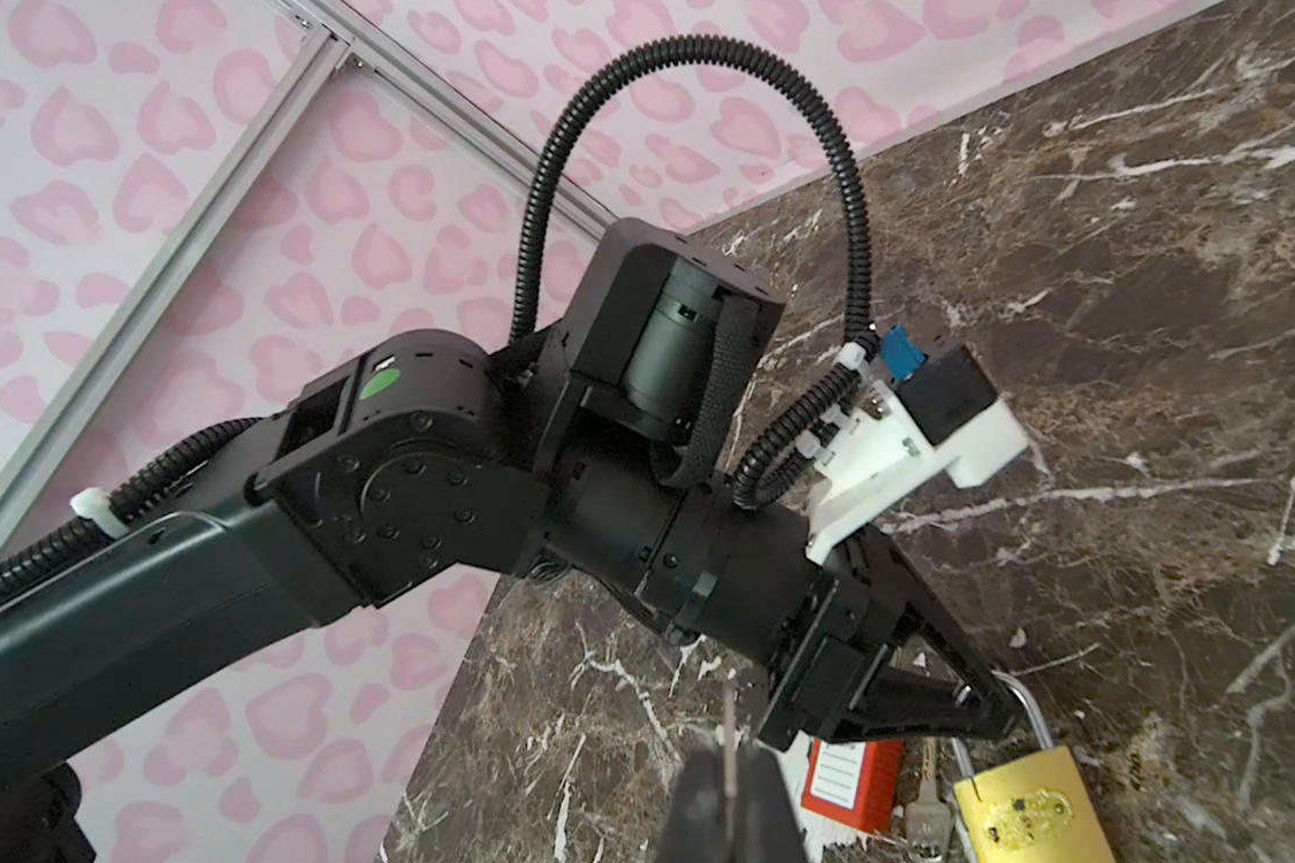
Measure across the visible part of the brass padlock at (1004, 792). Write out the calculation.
Physical size ≈ 4.8 cm
Edges: (960, 810), (1074, 764)
Size in the image = √((1074 − 960)² + (810 − 764)²) = 123 px
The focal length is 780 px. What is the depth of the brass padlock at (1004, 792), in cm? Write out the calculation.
Distance from the camera = focal length × physical size / size in the image = 780 × 4.8 / 123 = 30.4 cm
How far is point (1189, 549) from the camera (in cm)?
30.9
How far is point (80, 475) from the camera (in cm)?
66.8
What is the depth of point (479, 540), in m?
0.255
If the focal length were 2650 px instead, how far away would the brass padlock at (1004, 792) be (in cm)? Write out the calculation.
Distance from the camera = focal length × physical size / size in the image = 2650 × 4.8 / 123 = 103.4 cm
